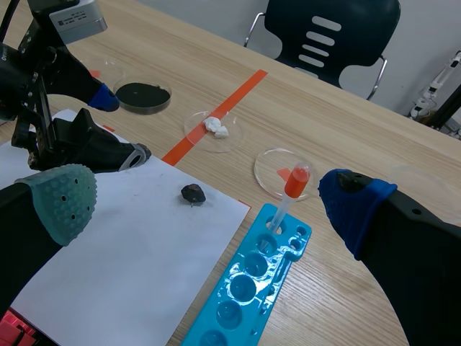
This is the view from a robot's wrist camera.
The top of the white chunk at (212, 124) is 15mm above the table.
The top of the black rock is 20mm above the table.
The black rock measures 24mm across.
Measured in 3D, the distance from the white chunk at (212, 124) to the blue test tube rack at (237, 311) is 278mm.
